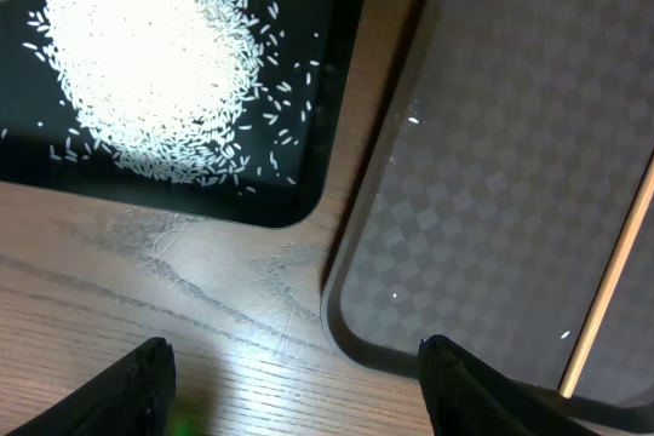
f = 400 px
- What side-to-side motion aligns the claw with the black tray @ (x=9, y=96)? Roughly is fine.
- Something like 16 centimeters left.
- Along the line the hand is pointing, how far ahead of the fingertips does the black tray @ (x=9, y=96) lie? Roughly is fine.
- Looks like 16 centimeters.
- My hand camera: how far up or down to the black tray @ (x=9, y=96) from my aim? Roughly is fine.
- Estimate: 4 centimeters up.
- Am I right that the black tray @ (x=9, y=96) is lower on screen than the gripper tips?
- No.
